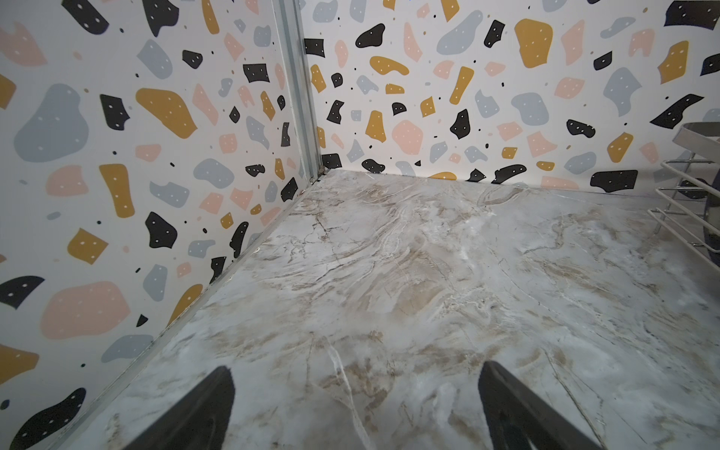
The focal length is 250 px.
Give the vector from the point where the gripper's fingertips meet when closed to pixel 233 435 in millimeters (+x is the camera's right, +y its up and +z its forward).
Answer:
(-86, -82, 81)

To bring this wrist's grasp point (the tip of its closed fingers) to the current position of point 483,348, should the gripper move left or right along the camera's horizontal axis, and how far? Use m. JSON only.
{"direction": "right", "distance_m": 0.105}

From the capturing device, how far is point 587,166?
405 mm

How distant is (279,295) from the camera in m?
0.270

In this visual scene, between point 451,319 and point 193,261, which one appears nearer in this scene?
point 451,319

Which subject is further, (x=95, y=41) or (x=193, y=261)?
(x=193, y=261)

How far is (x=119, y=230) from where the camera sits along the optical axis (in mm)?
254

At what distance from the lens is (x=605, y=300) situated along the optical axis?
9.32 inches

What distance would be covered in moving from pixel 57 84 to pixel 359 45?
37.1 cm

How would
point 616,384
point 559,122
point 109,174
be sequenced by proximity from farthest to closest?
1. point 559,122
2. point 109,174
3. point 616,384

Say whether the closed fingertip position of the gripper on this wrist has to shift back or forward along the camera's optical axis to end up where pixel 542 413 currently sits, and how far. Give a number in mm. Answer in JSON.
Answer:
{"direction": "back", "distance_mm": 27}

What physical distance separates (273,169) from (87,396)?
35.2cm

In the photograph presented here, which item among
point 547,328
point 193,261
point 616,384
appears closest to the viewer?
point 616,384

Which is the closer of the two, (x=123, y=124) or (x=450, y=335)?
(x=450, y=335)

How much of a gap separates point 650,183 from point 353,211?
462mm

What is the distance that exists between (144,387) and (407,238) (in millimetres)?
292

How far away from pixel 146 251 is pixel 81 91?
147 millimetres

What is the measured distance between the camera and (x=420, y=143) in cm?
47.0

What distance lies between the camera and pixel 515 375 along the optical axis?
0.191 m

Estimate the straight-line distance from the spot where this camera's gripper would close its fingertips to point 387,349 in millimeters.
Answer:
128

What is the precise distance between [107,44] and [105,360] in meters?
0.284

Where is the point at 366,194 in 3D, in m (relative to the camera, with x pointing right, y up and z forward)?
(0.018, 0.062, 0.428)

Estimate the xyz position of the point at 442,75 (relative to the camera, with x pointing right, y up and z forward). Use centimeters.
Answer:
(13.8, 23.8, 40.3)

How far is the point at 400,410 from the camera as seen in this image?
0.179m

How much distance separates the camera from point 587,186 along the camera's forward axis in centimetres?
42.0

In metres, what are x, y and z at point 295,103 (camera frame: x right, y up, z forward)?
(-0.113, 0.230, 0.474)

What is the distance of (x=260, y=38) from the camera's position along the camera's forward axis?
0.390 m
